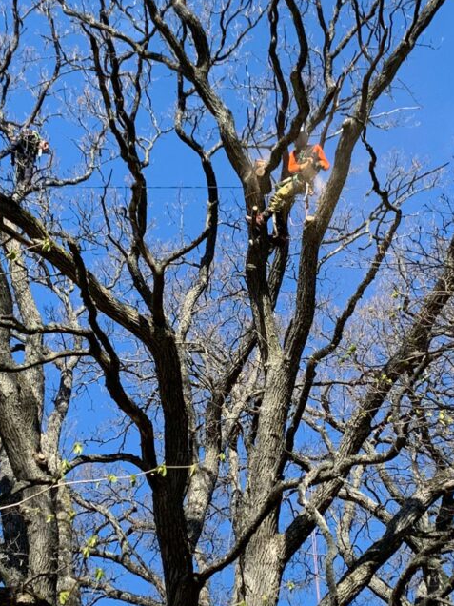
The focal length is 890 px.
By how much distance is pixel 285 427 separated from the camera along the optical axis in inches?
239

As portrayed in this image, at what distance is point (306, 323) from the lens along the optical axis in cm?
585

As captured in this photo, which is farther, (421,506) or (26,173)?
(26,173)

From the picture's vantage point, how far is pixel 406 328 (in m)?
5.48

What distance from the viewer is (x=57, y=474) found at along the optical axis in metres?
5.44

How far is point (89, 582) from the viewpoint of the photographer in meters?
6.28

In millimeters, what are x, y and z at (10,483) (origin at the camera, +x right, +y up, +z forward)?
(-1563, -1305, 6557)

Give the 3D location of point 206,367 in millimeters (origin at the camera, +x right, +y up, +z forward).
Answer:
(-180, -556, 7752)

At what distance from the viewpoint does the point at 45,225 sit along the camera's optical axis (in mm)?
5566

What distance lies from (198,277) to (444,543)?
2921 millimetres

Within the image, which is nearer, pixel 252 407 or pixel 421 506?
pixel 421 506

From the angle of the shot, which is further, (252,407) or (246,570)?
(252,407)

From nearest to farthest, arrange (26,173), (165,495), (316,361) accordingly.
(165,495)
(316,361)
(26,173)

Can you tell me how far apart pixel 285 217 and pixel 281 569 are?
7.59ft

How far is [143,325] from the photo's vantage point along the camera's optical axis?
524cm

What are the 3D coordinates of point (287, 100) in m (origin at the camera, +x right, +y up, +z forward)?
(0.44, 1.46, 6.37)

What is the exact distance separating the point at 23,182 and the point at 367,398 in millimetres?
3520

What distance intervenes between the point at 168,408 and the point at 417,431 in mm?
1580

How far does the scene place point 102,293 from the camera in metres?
5.30

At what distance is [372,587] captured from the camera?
913cm

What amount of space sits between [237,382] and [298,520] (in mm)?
2255

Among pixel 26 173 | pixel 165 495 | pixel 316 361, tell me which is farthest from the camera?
pixel 26 173

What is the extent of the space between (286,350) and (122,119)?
6.02 feet
